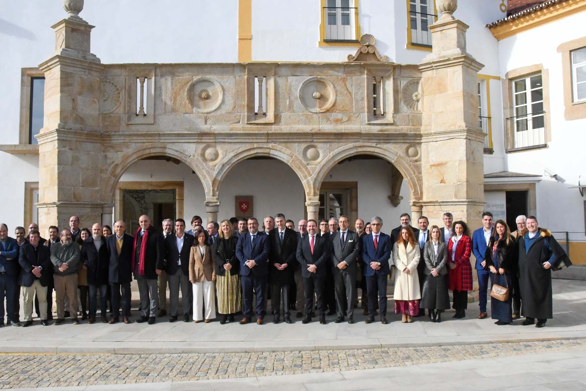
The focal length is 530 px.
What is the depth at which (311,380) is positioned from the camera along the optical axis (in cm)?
513

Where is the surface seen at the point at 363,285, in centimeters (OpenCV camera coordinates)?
(110, 142, 838)

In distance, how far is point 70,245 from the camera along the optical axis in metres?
7.77

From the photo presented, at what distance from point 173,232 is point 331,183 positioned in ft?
19.2

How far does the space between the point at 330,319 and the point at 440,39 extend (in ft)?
17.5

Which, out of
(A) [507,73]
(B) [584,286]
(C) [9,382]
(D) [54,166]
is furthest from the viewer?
(A) [507,73]

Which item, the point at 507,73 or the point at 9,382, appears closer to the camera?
the point at 9,382

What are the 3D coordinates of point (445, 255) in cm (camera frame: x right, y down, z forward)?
(222, 88, 777)

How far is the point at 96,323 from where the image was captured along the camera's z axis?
26.0ft

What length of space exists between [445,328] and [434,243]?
1227 mm

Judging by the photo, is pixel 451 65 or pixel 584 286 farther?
pixel 584 286

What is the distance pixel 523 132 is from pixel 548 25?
2.98 m

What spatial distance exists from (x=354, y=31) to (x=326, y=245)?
8.01 m

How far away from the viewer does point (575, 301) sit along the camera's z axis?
9.66m

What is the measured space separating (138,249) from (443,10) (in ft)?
22.3

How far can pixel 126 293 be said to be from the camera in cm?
804

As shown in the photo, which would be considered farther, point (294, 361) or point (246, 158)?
point (246, 158)

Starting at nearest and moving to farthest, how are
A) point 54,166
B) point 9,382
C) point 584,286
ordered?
point 9,382
point 54,166
point 584,286

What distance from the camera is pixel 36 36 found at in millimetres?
13007

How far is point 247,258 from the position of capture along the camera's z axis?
7.76 meters

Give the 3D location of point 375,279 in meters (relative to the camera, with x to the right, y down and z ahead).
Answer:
(1.21, 1.23, 7.82)

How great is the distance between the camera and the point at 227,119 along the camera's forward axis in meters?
9.50

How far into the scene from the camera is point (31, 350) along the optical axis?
6499 mm
